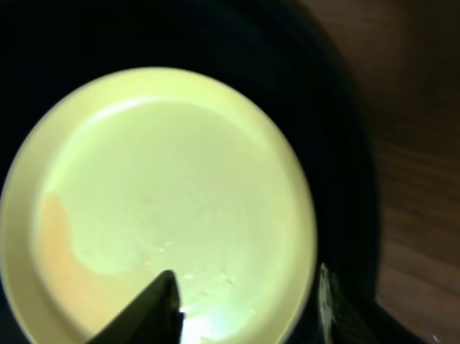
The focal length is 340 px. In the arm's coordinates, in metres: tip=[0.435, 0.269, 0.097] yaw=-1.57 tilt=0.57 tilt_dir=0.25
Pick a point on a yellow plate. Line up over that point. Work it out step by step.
Yellow plate: at (156, 184)
Going straight down, the gripper lands at: (266, 254)
Error right in the image: about -0.067 m
Error up in the image: about 0.039 m
Image right, in the arm's axes = (cos(yaw), sin(yaw)) = (cos(-1.57), sin(-1.57)) = (0.001, -1.000)
Image up, in the arm's axes = (-sin(yaw), cos(yaw)) = (1.000, 0.001)
Move = error right * image right + error up * image up = -0.067 * (0.001, -1.000) + 0.039 * (1.000, 0.001) = (0.039, 0.067) m
Goal = tip + move = (0.435, 0.269) + (0.039, 0.067) = (0.474, 0.336) m
Length of the move = sqrt(0.039^2 + 0.067^2) = 0.078 m
Already lined up (within 0.02 m)? 0.078 >= 0.02, so no
